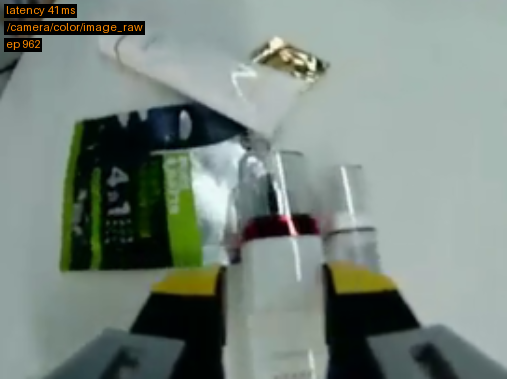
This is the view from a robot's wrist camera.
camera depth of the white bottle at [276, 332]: 12.1 centimeters
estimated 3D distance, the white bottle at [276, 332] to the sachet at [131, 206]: 11.4 centimeters
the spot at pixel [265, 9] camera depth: 27.4 centimeters
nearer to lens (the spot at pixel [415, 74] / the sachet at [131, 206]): the sachet at [131, 206]
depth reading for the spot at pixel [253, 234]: 14.2 centimeters
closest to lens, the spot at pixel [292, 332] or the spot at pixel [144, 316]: the spot at pixel [144, 316]
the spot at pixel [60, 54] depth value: 23.6 centimeters
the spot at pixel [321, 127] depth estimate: 21.1 centimeters
